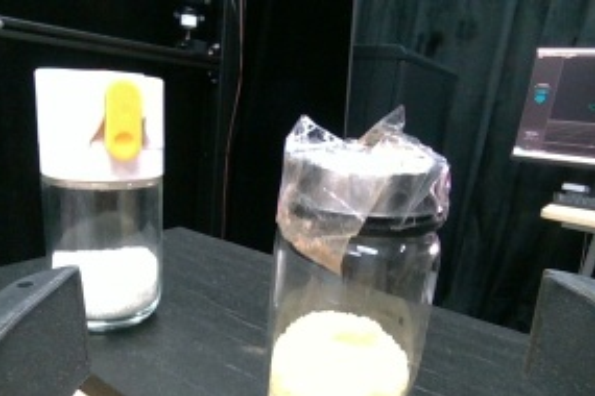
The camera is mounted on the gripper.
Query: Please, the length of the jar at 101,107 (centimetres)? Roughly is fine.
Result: 13
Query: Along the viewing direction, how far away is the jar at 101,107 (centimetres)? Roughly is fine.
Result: 19
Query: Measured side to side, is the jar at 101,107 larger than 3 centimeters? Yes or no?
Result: yes
